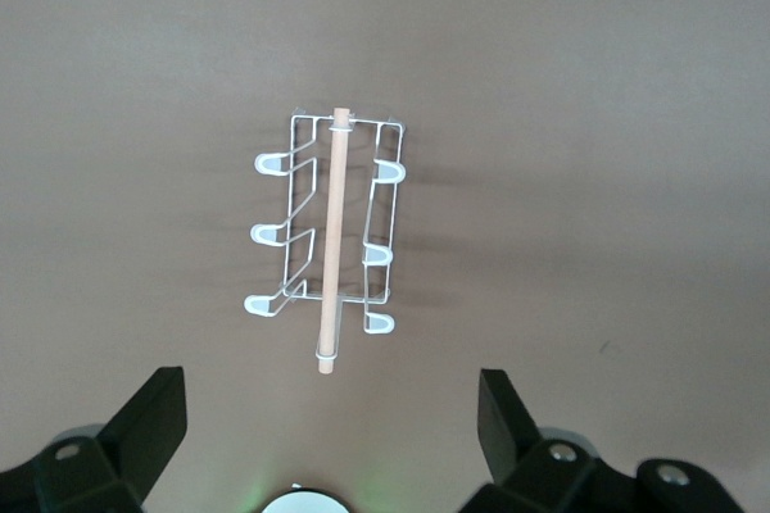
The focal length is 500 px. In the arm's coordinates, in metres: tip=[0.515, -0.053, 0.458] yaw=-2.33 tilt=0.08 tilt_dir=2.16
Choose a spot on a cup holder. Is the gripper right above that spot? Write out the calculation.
Cup holder: at (329, 231)
Going straight down, the gripper lands at: (361, 200)
Error right in the image ≈ -0.026 m
Error up in the image ≈ -0.002 m
Image right, in the arm's axes = (cos(yaw), sin(yaw)) = (cos(-2.33), sin(-2.33)) = (-0.688, -0.725)
Image up, in the arm's axes = (-sin(yaw), cos(yaw)) = (0.725, -0.688)
Move = error right · image right + error up · image up = -0.026 · (-0.688, -0.725) + (-0.002) · (0.725, -0.688) = (0.016, 0.020) m
Goal = tip + move = (0.515, -0.053) + (0.016, 0.020) = (0.531, -0.033) m
Distance to move = √(0.016² + 0.020²) = 0.026 m
Lined up (within 0.02 m)? 0.026 ≥ 0.02, so no
